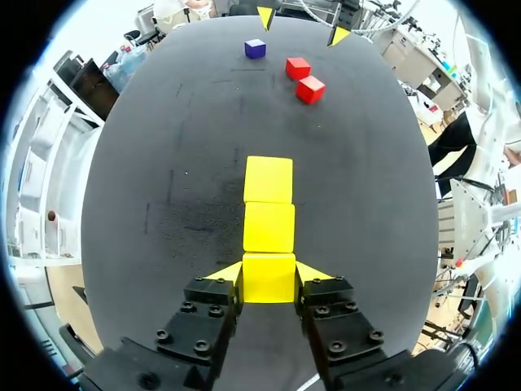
> Discarding the one that sits lower in the picture, which of the yellow cube at pixel (269, 181) or the red cube at pixel (310, 87) is kept?
The red cube.
> In a camera coordinate system whose z axis points into the scene, would the yellow cube at pixel (269, 181) sit at a lower z than the red cube at pixel (310, 87)?
Yes.
> With pixel rows counted downward from the top edge, which has the smaller row number, the red cube at pixel (310, 87) or the yellow cube at pixel (269, 181)?
The red cube.
